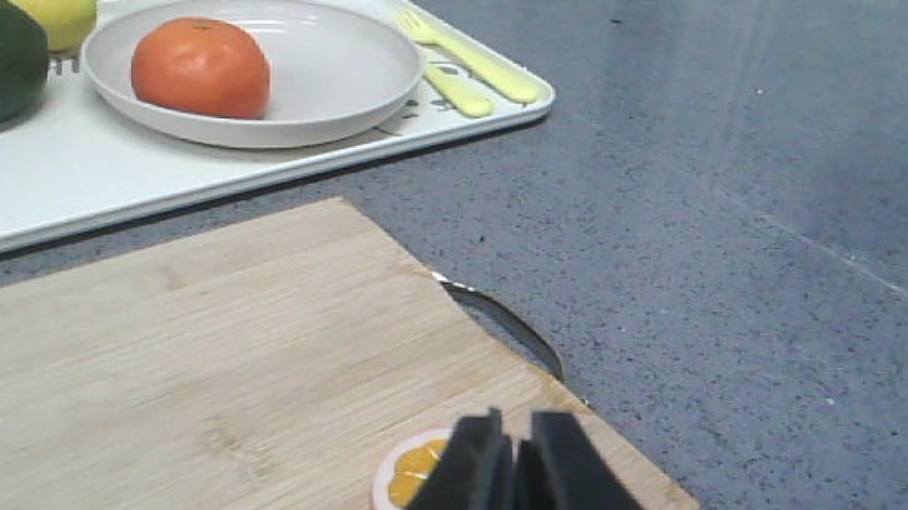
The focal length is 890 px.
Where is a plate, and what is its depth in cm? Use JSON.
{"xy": [343, 71], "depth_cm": 60.6}
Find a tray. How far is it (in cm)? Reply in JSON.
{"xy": [72, 168], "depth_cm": 46.1}
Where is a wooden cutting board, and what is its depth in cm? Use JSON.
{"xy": [166, 421], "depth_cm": 31.0}
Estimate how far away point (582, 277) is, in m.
0.442
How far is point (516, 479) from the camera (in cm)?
12.1
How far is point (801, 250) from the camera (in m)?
0.488
